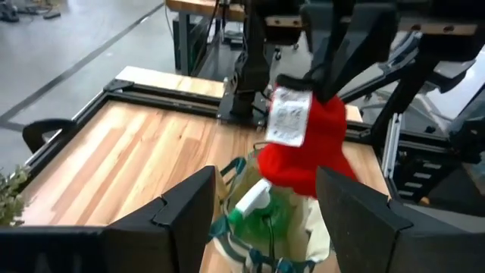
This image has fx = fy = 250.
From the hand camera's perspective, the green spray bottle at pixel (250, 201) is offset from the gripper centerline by 0.123 metres down.
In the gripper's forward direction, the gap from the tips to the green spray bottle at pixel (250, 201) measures 0.166 metres.
